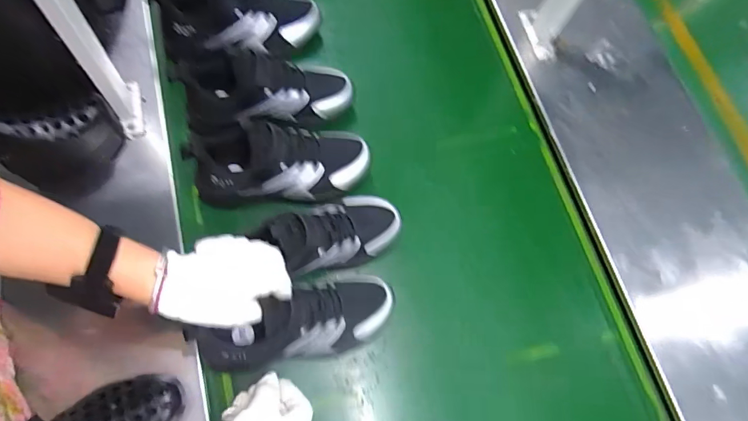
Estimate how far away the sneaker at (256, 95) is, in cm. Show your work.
Edge pixels: (185, 94), (352, 83)
Actual size parallel to the image plane ≈ 24.2 cm
Size in pixels = √((352 - 185)² + (94 - 83)²) = 167 px
Focal length ≈ 420 px
Depth = focal length × actual size / size in pixels = 420 × 24.2 / 167 = 60.9 cm
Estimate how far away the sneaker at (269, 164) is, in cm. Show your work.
Edge pixels: (195, 167), (370, 158)
Actual size parallel to the image plane ≈ 24.1 cm
Size in pixels = √((370 - 195)² + (167 - 158)²) = 175 px
Depth = focal length × actual size / size in pixels = 420 × 24.1 / 175 = 57.8 cm
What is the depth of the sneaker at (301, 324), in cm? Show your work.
Edge pixels: (187, 337), (393, 294)
Actual size parallel to the image plane ≈ 25.7 cm
Size in pixels = √((393 - 187)² + (337 - 294)²) = 210 px
Depth = focal length × actual size / size in pixels = 420 × 25.7 / 210 = 51.4 cm
